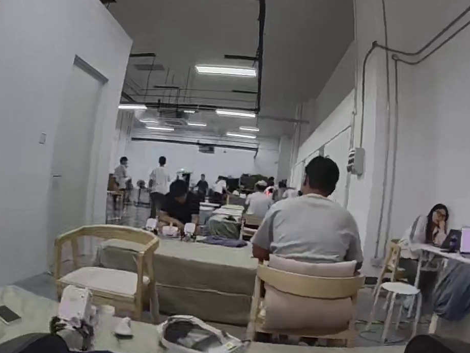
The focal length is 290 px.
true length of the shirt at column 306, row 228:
49.1 cm
